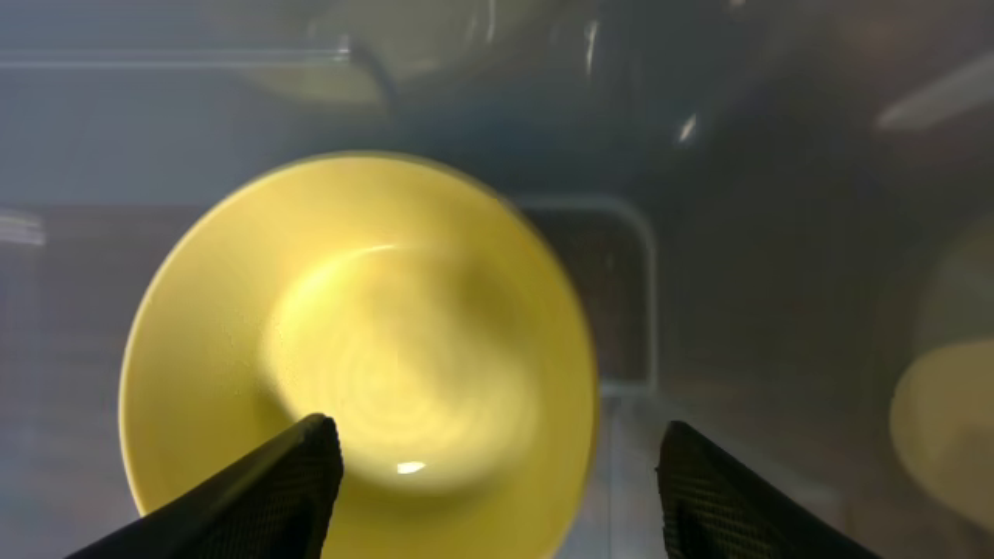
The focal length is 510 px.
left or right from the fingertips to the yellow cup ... left
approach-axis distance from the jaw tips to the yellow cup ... 7.3 cm
